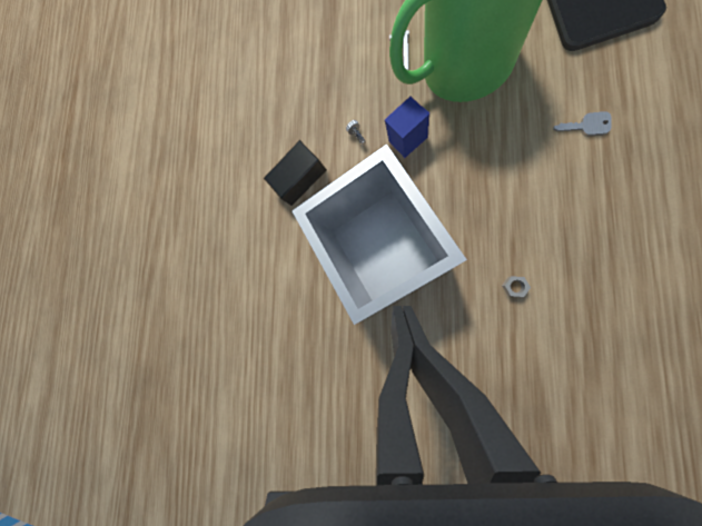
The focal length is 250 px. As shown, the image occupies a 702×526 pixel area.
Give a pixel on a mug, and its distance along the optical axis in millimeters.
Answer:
[465,41], 184 millimeters

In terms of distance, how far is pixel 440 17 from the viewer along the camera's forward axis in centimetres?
17.9

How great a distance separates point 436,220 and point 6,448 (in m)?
0.65

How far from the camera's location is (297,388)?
0.26m

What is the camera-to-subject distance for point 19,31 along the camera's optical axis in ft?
1.50

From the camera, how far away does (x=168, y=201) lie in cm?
32.5

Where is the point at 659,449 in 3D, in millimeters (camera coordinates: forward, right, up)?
(183, 219, -133)

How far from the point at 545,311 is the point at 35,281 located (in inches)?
25.80

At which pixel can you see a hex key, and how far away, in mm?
(406, 50), 254 mm

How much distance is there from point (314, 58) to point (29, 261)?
1.695 feet

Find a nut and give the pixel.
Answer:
(521, 281)

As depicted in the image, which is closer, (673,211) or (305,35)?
(673,211)

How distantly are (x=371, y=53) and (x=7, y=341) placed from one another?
65.1cm

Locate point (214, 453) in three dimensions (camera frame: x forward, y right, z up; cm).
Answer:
(27.3, -14.7, -20.5)

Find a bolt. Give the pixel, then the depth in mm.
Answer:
[355, 131], 256 mm

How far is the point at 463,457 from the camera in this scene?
88 mm

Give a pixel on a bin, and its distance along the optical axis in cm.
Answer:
[376, 236], 24.7 cm

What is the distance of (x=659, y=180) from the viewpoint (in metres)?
0.20

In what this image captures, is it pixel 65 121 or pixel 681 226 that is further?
pixel 65 121

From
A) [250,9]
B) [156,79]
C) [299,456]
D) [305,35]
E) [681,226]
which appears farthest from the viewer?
[156,79]

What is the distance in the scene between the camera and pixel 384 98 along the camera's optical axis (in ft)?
0.86

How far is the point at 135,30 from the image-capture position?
375mm

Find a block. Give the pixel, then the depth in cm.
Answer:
[407, 126], 21.6 cm
